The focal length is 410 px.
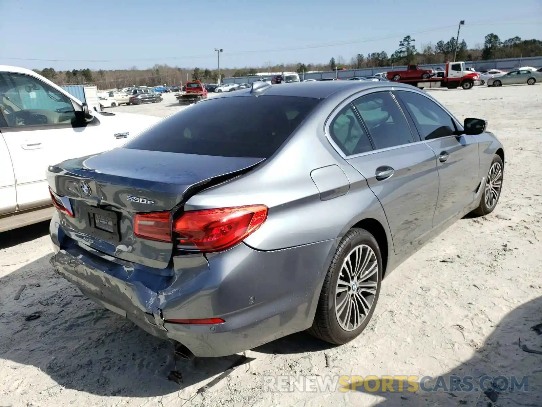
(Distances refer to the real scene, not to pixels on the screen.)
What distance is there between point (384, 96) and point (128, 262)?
7.60ft

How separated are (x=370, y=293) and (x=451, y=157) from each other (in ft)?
5.35

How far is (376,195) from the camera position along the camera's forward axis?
274 centimetres

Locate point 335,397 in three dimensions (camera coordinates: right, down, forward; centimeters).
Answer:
(36, 108, 228)

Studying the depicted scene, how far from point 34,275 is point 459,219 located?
4.69 meters

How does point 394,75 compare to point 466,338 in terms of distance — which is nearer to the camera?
point 466,338

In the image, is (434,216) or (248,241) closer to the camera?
(248,241)

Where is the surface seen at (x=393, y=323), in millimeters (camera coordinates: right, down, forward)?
(881, 861, 2941)

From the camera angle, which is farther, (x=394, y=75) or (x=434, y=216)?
(x=394, y=75)

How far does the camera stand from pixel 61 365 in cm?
265

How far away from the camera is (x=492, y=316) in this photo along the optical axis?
9.66ft

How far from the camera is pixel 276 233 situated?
210 centimetres

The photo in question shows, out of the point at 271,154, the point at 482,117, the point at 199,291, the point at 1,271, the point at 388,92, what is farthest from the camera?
the point at 482,117

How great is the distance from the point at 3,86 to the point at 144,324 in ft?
12.8

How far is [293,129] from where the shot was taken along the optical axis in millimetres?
2527

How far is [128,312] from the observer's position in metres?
2.23

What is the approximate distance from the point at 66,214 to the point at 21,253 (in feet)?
7.94

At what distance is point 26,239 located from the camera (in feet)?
16.5

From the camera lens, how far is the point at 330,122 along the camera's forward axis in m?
2.68

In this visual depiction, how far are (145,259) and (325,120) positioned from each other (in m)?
1.41

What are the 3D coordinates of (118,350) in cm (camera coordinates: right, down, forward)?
(-103, 99, 278)

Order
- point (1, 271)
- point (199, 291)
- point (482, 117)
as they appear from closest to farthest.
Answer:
point (199, 291), point (1, 271), point (482, 117)

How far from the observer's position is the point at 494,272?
3.58 metres
